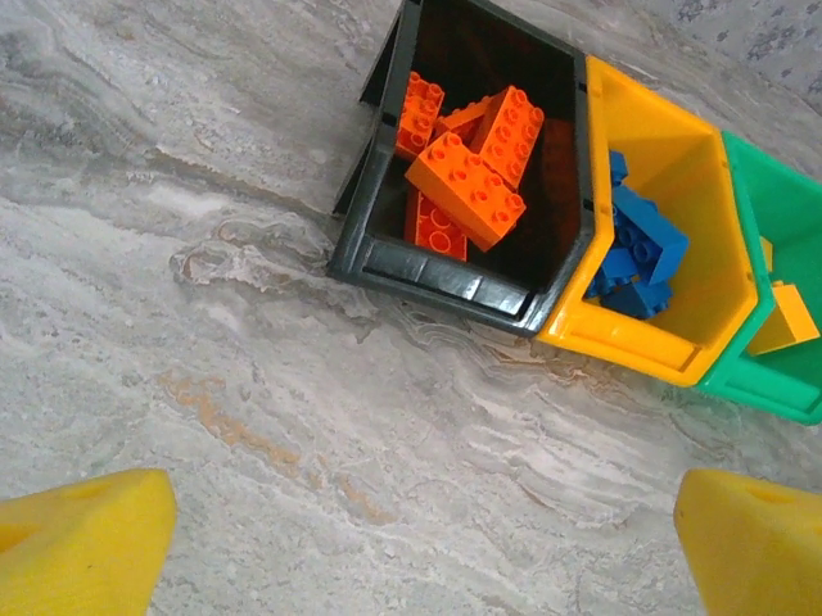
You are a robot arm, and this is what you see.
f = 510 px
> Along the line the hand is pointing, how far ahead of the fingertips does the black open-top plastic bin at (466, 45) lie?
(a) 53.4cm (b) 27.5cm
b
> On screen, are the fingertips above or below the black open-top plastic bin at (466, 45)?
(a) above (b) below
b
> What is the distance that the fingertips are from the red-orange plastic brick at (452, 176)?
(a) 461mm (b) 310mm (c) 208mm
c
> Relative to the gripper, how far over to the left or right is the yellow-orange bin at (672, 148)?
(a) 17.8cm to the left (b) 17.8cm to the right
b
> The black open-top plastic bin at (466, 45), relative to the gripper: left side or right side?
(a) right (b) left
a
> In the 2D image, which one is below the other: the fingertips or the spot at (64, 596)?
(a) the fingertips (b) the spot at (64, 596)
b
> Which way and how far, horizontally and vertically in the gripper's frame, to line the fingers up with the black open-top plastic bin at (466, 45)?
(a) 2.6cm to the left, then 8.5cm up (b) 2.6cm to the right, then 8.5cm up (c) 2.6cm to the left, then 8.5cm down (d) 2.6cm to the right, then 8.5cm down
b
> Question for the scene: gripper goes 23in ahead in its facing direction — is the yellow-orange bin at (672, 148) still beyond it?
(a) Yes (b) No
b
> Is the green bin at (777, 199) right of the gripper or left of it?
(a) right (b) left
a
